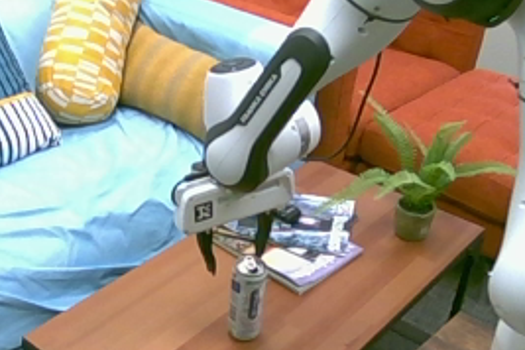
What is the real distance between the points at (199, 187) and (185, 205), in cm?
3.4
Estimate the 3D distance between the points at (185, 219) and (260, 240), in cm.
16.3
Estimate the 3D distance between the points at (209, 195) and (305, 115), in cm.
20.2
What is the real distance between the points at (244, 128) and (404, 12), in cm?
23.0
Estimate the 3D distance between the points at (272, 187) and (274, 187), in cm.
0.4
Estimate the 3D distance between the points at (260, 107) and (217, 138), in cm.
8.4
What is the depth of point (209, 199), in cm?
117.9
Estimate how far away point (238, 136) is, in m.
0.976
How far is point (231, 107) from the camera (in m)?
1.081
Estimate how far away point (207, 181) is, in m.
1.174
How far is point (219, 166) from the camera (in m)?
1.007
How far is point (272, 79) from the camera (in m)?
0.913
